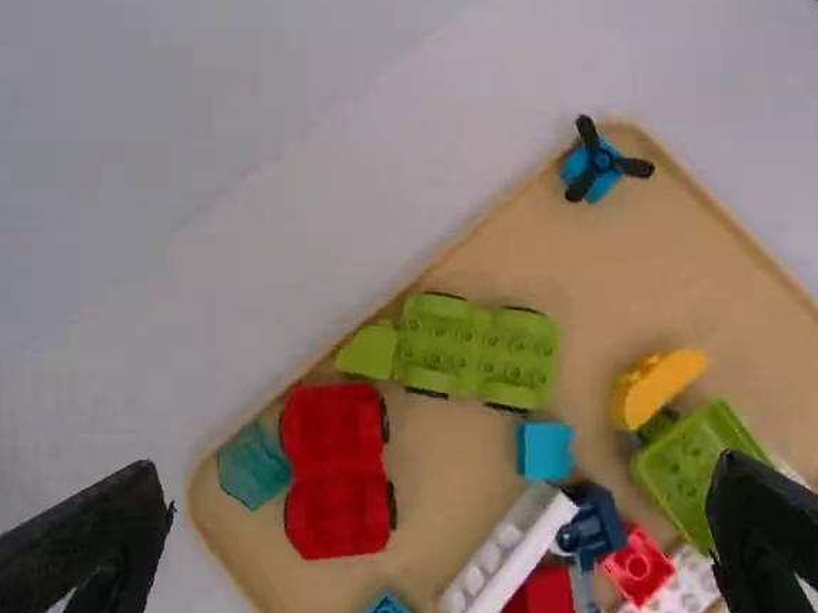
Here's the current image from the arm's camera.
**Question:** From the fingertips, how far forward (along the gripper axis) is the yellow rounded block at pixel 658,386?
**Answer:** approximately 19.5 centimeters

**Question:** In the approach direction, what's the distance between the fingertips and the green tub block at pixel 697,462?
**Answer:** approximately 17.3 centimeters

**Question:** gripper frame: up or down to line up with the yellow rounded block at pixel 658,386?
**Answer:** down

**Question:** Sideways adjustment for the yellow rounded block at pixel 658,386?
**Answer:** 13.0 centimeters right

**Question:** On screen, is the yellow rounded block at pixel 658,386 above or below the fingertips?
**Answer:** above

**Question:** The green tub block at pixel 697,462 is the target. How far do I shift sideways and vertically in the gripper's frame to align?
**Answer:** 15.2 centimeters right and 16.2 centimeters down

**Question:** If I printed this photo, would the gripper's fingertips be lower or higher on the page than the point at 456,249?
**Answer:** lower

